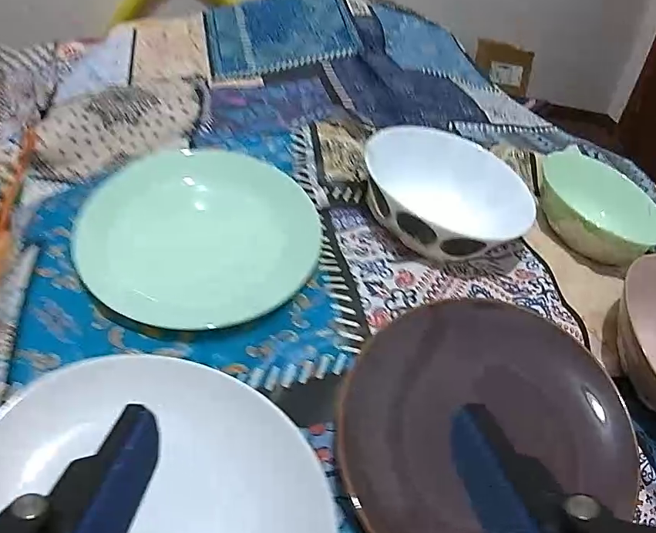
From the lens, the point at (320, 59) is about 73.4 centimeters away.
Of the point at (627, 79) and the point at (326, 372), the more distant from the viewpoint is the point at (627, 79).
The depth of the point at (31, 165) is 51.4 centimeters.
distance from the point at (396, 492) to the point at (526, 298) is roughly 18.6 centimeters
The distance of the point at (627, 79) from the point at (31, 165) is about 257.5 centimeters.
